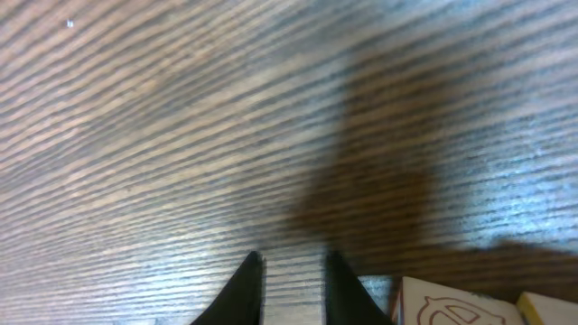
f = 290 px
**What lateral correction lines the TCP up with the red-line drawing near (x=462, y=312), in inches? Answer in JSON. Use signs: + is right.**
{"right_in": 1.8}

